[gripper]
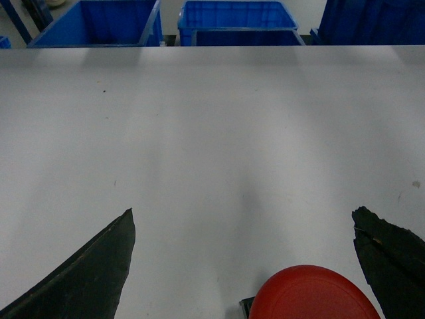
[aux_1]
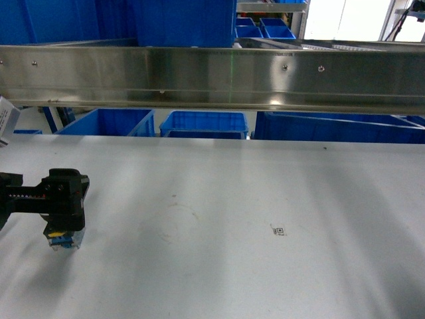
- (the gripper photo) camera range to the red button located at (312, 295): 9 centimeters
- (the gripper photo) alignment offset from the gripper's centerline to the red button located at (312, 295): 2 centimeters right, then 1 centimeter down
